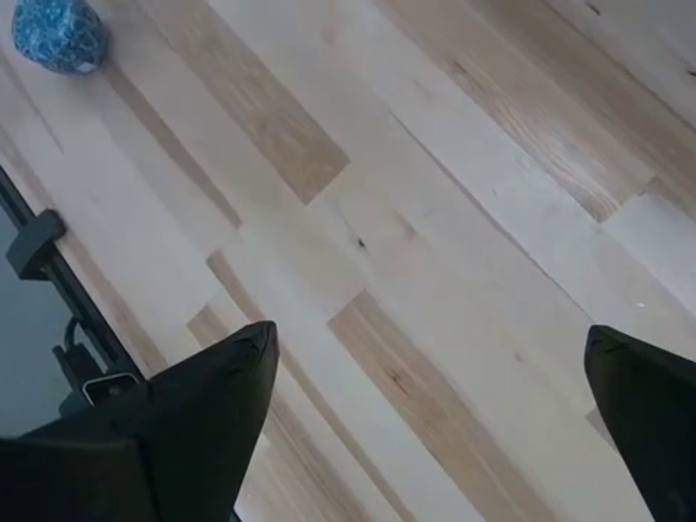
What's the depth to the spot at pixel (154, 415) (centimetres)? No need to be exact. Approximately 7 centimetres.
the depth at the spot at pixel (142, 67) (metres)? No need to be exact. Approximately 0.41 metres.
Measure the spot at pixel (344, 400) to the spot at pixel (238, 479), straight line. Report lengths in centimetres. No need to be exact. Approximately 25 centimetres.
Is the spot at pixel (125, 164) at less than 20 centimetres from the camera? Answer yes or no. No.
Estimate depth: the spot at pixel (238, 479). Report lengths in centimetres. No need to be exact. Approximately 9 centimetres.
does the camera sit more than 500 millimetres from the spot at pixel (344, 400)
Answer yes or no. No.
